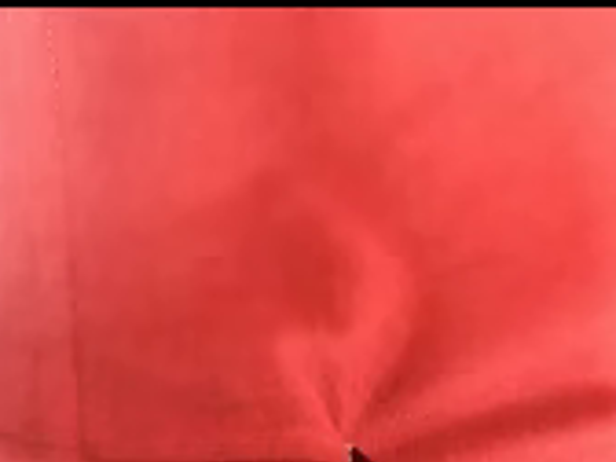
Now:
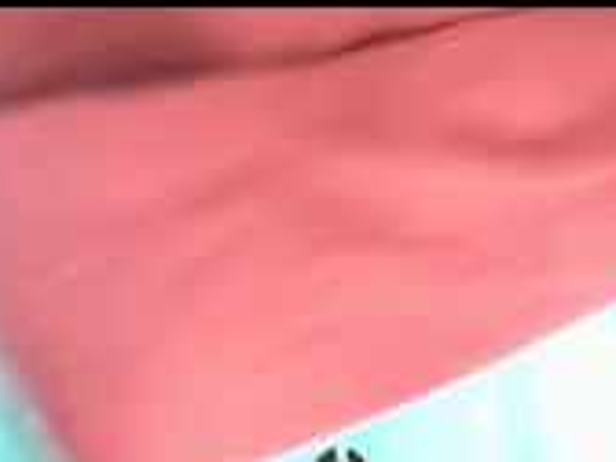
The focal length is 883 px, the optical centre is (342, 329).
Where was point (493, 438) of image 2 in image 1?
out of view
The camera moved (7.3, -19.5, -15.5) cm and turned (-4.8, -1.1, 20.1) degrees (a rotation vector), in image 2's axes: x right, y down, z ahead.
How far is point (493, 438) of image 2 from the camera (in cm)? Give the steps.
Same point in image 1: out of view, so can't triangulate
Depth by eye: about 40.2 cm
